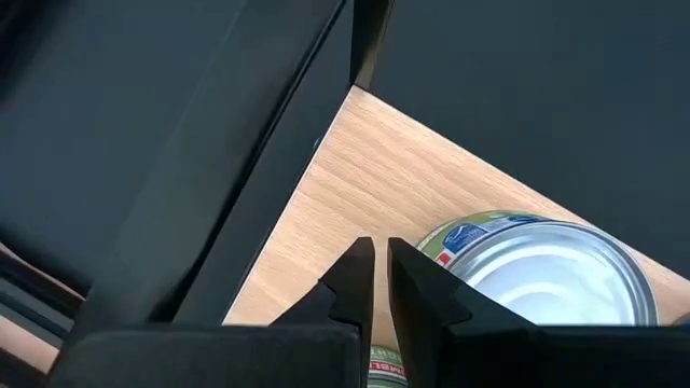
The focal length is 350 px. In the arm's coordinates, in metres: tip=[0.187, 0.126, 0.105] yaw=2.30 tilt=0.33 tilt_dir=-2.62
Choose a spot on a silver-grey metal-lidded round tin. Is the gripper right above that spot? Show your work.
Silver-grey metal-lidded round tin: pixel (544, 264)
Spot straight below the gripper: (358, 232)
Error right in the image ≈ 0.056 m
Error up in the image ≈ -0.005 m
Image right, in the arm's axes = (cos(yaw), sin(yaw)) = (cos(2.30), sin(2.30)) = (-0.666, 0.746)
Image up, in the arm's axes = (-sin(yaw), cos(yaw)) = (-0.746, -0.666)
Move = error right · image right + error up · image up = 0.056 · (-0.666, 0.746) + (-0.005) · (-0.746, -0.666) = (-0.034, 0.045) m
Goal = tip + move = (0.187, 0.126) + (-0.034, 0.045) = (0.153, 0.171) m
Distance to move = √((-0.034)² + 0.045²) = 0.056 m
Lined up (within 0.02 m)? 0.056 ≥ 0.02, so no
